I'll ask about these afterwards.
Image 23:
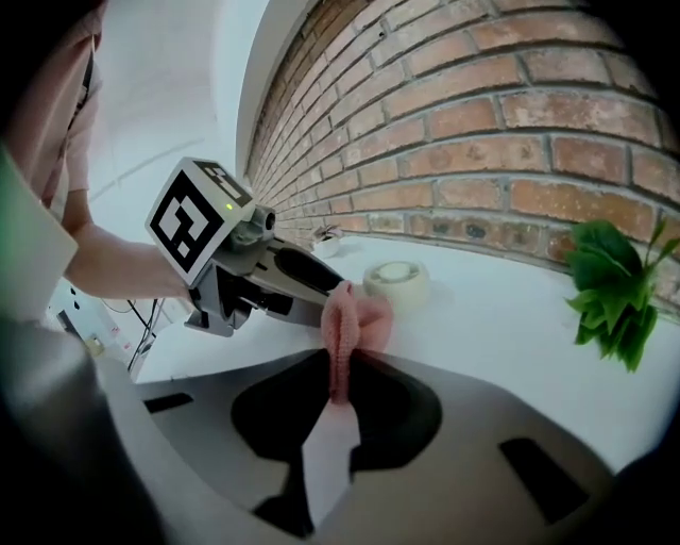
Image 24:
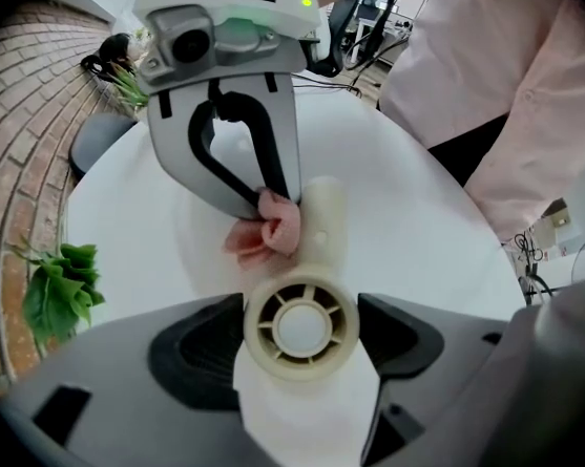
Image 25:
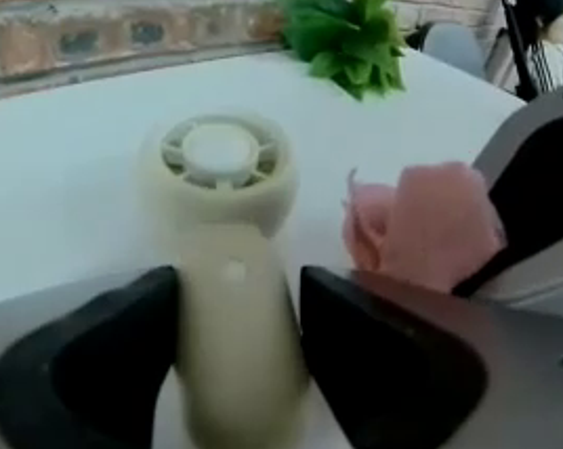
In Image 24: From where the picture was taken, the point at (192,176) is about 8.0 cm away.
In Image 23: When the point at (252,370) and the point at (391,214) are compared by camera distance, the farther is the point at (391,214).
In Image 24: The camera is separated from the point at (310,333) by 9.0 cm.
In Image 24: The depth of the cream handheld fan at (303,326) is 9.1 cm.
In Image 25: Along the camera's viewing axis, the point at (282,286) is 10.5 cm out.
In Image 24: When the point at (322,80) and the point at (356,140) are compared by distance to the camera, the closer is the point at (356,140).
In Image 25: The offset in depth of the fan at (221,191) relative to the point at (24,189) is -2.4 cm.
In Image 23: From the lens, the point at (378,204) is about 35.5 cm away.
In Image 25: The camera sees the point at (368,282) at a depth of 9.5 cm.
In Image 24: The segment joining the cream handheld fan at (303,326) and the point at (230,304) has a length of 4.5 cm.
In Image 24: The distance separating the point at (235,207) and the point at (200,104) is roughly 6.5 cm.
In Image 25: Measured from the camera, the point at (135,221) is 14.9 cm away.
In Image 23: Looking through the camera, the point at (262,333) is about 19.2 cm away.
